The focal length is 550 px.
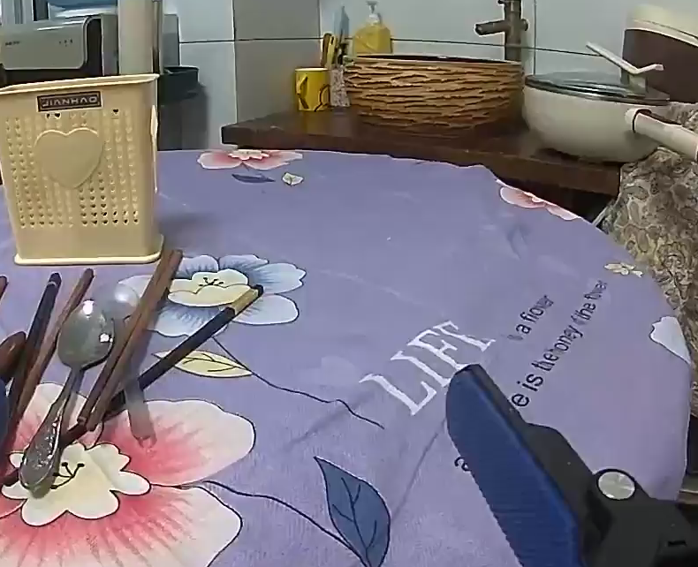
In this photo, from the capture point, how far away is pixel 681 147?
25.21 inches

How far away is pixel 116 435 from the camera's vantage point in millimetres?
248

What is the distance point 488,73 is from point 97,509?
36.95 inches

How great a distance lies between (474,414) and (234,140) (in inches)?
42.27

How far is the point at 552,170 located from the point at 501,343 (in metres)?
0.614

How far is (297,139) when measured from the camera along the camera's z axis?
3.382 feet

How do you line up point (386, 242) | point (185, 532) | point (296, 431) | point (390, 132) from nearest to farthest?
point (185, 532) → point (296, 431) → point (386, 242) → point (390, 132)

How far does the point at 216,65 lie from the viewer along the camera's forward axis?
1.107 meters

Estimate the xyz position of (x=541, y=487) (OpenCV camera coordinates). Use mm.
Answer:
(33, 34, 83)

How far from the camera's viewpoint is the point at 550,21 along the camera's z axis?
45.07 inches

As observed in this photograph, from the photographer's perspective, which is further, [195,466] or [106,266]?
[106,266]

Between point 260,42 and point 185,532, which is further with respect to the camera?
point 260,42

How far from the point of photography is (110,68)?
950 millimetres

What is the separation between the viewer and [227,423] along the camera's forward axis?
26.6cm

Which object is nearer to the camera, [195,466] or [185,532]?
[185,532]

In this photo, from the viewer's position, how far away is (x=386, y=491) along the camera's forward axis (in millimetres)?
228

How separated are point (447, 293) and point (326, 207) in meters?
0.229

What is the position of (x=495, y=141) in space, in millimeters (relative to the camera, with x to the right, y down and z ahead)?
(281, -253, 970)

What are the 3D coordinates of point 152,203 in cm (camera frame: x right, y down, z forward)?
(-16.4, -6.6, 43.0)

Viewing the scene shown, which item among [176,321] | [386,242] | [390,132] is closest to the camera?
[176,321]

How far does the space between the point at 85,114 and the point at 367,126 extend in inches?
30.20

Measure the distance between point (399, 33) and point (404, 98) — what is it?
46.7cm

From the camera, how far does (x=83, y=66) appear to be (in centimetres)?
89.9
